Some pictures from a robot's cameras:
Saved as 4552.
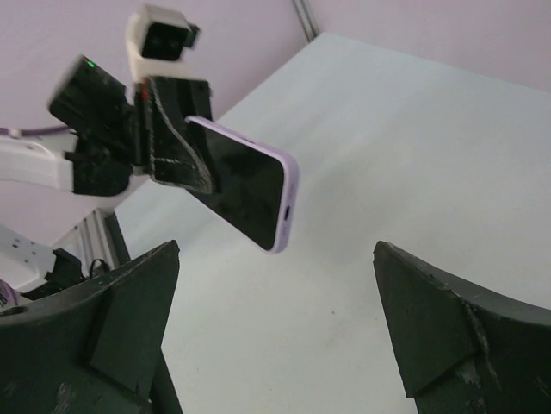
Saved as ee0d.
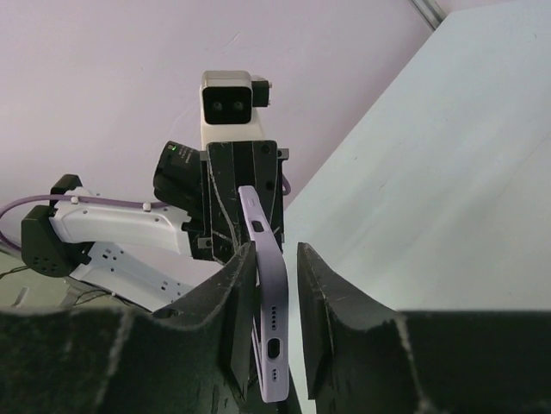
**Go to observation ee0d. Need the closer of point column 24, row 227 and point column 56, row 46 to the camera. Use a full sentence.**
Between point column 24, row 227 and point column 56, row 46, the one more in the foreground is point column 24, row 227.

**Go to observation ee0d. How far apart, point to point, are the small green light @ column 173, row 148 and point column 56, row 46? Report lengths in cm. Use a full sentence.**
In the real scene, the small green light @ column 173, row 148 and point column 56, row 46 are separated by 50.7 cm, point to point.

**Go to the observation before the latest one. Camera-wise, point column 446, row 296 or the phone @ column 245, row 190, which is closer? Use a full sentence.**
Point column 446, row 296 and the phone @ column 245, row 190 differ in depth, and the closer of them is point column 446, row 296.

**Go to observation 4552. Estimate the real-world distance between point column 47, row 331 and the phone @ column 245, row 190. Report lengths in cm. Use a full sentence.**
The Euclidean distance from point column 47, row 331 to the phone @ column 245, row 190 measures 19.3 cm.

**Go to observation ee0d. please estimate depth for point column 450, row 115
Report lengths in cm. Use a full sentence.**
By my estimate, point column 450, row 115 is 55.9 cm from the camera.

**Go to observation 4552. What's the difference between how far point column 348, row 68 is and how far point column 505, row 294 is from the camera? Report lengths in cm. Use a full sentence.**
The depth of point column 348, row 68 minus the depth of point column 505, row 294 comes out to 36.8 cm.

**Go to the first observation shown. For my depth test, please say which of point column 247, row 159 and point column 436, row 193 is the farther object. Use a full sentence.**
Out of point column 247, row 159 and point column 436, row 193, the one further from the camera is point column 436, row 193.

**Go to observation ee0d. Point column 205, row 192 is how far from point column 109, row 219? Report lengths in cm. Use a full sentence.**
The distance of point column 109, row 219 from point column 205, row 192 is about 18.6 cm.

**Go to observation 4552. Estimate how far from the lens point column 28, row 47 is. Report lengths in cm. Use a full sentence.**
Point column 28, row 47 is at a depth of 62.6 cm.

